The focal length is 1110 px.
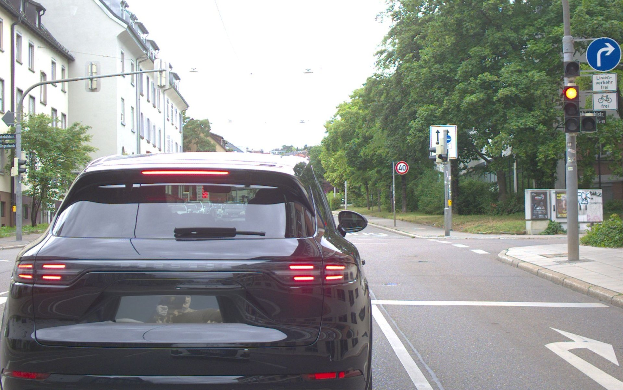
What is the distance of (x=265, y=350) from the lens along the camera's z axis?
5.35m

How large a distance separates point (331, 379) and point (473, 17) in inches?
1525

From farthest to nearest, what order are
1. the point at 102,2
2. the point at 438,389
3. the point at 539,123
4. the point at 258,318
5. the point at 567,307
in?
the point at 102,2, the point at 539,123, the point at 567,307, the point at 438,389, the point at 258,318

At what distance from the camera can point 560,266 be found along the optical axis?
1865 cm

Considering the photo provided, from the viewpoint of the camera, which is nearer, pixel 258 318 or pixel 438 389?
pixel 258 318

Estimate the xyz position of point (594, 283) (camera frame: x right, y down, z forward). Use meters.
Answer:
(4.11, 1.32, 16.02)

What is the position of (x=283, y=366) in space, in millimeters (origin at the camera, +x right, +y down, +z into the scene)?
(-122, 818, 5230)

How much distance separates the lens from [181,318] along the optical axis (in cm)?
533

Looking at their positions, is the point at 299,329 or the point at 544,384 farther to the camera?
the point at 544,384

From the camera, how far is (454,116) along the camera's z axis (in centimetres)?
4341

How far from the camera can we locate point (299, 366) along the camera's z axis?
524 cm

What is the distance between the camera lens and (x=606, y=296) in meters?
14.7

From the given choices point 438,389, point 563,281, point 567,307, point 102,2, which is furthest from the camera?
point 102,2

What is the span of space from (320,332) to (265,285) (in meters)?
0.35

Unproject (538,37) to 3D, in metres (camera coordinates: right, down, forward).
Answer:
(8.65, -5.74, 41.92)

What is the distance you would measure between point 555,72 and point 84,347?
3601cm

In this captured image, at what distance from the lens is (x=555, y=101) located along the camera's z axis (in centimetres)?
4071

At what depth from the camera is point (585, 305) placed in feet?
47.2

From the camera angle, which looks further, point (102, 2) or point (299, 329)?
point (102, 2)

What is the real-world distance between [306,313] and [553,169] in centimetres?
3679

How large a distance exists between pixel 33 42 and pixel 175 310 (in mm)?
54037

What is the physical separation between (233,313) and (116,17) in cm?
6527

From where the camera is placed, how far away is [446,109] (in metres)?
43.7
